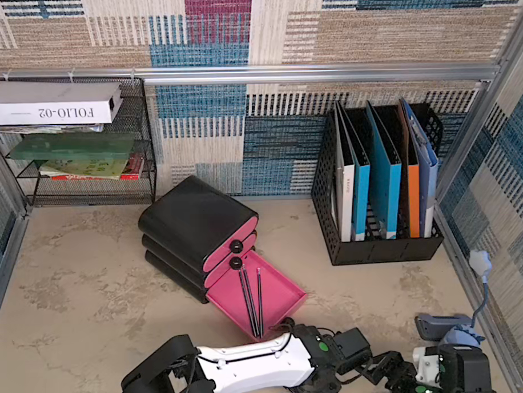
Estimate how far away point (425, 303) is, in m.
1.014
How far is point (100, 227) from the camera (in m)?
1.175
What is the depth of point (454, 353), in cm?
61.7
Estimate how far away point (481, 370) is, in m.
0.596
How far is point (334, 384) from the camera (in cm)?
78.3
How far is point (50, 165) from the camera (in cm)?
102.0
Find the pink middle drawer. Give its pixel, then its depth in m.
(221, 268), 0.948 m
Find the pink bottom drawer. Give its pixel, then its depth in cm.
(281, 294), 101.9 cm
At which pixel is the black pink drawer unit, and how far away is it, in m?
(209, 252), 0.885 m
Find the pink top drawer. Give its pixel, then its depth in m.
(236, 238), 0.924 m
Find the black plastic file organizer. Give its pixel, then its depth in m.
(369, 193), 0.920 m
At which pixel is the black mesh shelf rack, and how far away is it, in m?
(112, 163), 1.043 m
